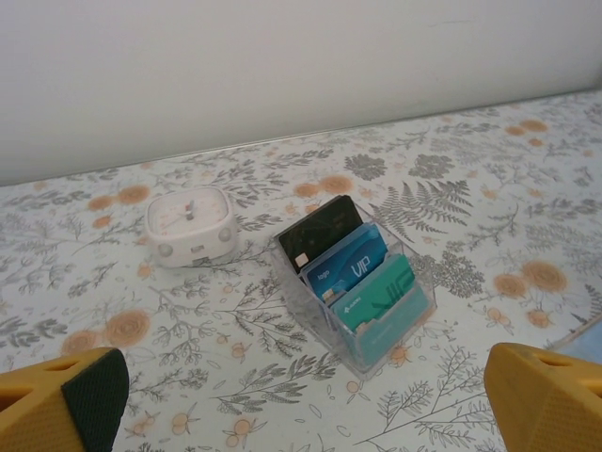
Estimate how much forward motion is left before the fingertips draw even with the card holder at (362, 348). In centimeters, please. The card holder at (362, 348): 14.8 centimeters.
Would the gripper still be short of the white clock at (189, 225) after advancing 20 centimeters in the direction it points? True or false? True.
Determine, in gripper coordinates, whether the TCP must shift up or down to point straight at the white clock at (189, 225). Shift down.
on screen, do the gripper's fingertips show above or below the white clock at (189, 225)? The gripper's fingertips appear below the white clock at (189, 225) in the camera image.
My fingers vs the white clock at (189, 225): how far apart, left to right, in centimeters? 11.6 centimeters to the left, more or less.
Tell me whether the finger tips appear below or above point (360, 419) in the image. The finger tips appear above point (360, 419) in the image.
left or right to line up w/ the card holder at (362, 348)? From what I can see, right.
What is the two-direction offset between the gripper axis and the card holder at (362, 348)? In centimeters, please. You'd move 4.7 centimeters to the right and 13.6 centimeters down.
